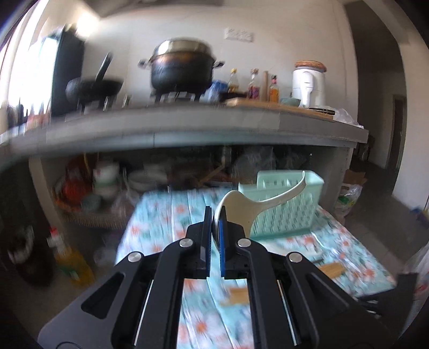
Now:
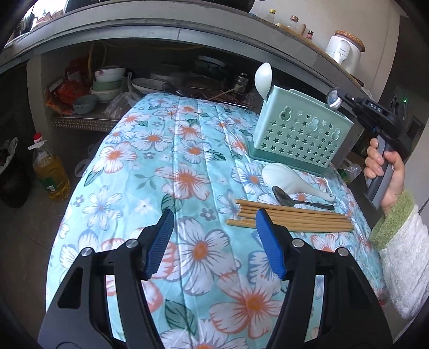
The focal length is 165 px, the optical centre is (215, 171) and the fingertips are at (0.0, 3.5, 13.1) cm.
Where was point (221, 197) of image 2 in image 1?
[215, 287]
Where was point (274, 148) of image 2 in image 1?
[256, 232]
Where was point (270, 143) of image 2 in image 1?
[251, 230]
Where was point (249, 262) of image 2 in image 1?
[237, 329]
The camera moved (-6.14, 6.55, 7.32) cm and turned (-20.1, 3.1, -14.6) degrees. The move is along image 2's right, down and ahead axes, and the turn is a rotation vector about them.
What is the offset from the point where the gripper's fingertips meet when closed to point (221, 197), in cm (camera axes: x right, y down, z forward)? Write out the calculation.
Match in image 1: (215, 287)
Lens distortion: too large to triangulate
Depth by eye ≈ 20.7 cm
Right of the camera = (x - centre x) · depth / focal length = (221 - 215) · 20.7 / 165 = 0.8 cm
Down from the camera = (y - centre y) · depth / focal length = (197 - 171) · 20.7 / 165 = 3.3 cm
From the fingertips = (right, down, depth) - fingertips = (0.8, 3.3, 20.7) - (0.0, 3.5, 13.1) = (0.8, -0.2, 7.6) cm
Between the fingers? no
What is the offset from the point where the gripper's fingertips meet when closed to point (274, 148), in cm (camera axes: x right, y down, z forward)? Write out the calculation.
Match in image 1: (256, 232)
Lens distortion: small
Without the rotation = (256, 232) rotated by (20.1, -3.1, 14.6) degrees = (236, 178)
Disparity in x = 236 - 274 = -38 px
Pixels from centre = 236 - 215 = 21 px
Depth = (focal length · move right - pixels from centre · move ahead) / disparity = (165 · (-6.14) - 21 · 7.32) / (-38) = (-1013.1 - 153.72) / (-38) = -1166.82 / (-38) = 30.7 cm
Right of the camera ≈ 11.6 cm
Down from the camera ≈ -4.4 cm
From the fingertips = (right, down, depth) - fingertips = (11.6, -4.4, 30.7) - (0.0, 3.5, 13.1) = (11.6, -7.9, 17.6) cm
Between the fingers? no
